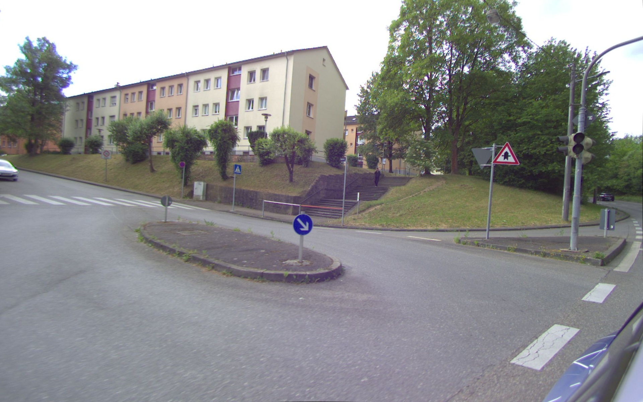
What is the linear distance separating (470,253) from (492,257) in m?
0.67

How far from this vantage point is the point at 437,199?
2388 centimetres

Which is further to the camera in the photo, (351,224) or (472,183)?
(472,183)

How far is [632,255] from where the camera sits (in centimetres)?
880

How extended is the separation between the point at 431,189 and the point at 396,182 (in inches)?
238

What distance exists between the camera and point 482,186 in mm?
28496

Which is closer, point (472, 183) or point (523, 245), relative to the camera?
point (523, 245)

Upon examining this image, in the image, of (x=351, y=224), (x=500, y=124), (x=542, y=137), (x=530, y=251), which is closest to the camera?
(x=530, y=251)

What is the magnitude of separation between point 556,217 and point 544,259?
16.3 metres

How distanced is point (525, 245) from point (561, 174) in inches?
955

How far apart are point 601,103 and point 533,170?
6.75 meters

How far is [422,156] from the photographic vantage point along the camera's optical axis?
105 feet

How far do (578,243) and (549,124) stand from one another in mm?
23284

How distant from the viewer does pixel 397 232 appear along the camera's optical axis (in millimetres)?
14283

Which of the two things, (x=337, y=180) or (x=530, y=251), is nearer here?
(x=530, y=251)

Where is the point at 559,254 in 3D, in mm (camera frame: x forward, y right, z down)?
(8609, 6266, 1423)

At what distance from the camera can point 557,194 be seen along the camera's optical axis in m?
29.3

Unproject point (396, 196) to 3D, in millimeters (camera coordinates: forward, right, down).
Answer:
(25209, 5980, -45)

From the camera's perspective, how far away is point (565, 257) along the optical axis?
847cm

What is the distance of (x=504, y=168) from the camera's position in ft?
103

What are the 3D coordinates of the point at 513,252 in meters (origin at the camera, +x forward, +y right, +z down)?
(9.32, 5.49, 1.48)

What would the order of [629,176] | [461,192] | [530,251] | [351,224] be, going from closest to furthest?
[530,251] → [351,224] → [461,192] → [629,176]

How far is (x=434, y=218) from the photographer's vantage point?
19.6 metres
